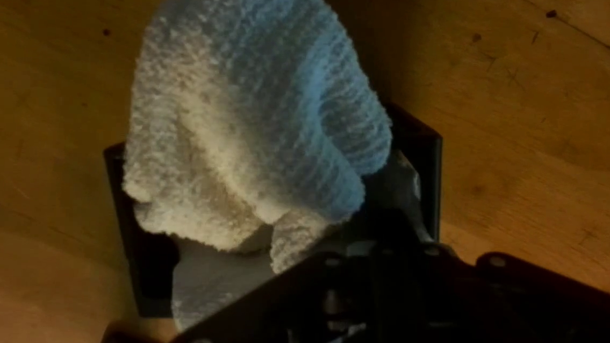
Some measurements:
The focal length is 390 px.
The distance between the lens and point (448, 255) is thirteen centimetres.
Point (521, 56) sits twenty-six centimetres from the camera.
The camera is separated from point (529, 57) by twenty-six centimetres.
